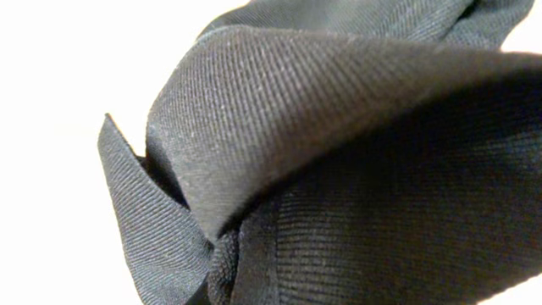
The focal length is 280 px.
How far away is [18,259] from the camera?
42.8 centimetres

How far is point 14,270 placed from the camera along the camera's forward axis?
16.60 inches

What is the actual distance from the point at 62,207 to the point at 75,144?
4.49 inches

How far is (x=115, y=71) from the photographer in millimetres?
330

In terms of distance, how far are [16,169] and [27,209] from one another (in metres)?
0.069

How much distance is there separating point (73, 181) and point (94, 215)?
73 mm

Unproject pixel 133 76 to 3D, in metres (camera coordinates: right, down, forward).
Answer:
(-0.171, -0.094, 0.338)

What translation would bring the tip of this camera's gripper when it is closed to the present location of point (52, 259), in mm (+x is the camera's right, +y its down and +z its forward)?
(-367, 145, 360)

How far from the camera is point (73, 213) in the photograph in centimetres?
49.0

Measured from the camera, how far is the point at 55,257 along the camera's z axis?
459 millimetres

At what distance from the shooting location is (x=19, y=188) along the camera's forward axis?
443 millimetres

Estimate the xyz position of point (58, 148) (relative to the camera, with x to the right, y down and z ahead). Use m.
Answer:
(-0.376, -0.008, 0.480)

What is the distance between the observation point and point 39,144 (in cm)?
46.6

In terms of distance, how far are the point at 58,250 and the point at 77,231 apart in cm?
3.8

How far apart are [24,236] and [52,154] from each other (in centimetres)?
13.8

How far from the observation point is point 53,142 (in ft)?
1.554

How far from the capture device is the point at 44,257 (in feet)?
1.473

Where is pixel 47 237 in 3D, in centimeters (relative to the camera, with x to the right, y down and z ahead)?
(-37.7, 14.2, 45.8)

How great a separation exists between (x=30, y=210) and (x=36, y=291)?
5.03 inches
